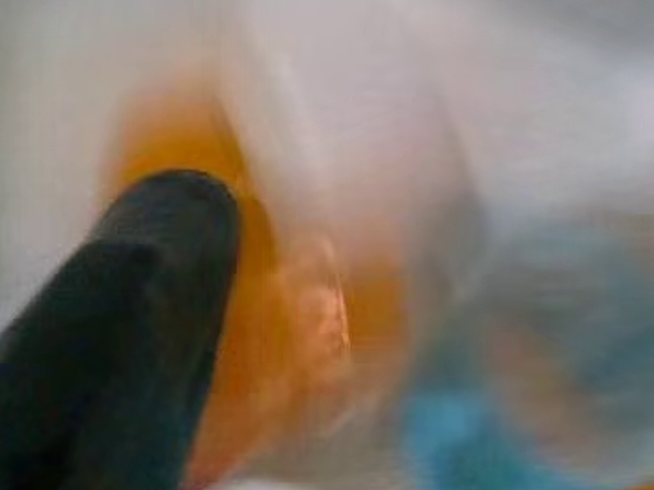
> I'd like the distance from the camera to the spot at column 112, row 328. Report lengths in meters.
0.068 meters.
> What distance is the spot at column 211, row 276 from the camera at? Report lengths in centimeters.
8.4 centimeters.
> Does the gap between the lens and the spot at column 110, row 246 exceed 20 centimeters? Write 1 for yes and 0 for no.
0
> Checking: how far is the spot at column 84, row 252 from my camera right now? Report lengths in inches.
3.0 inches.
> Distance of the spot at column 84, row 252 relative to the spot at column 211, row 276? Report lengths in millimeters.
14 millimeters.
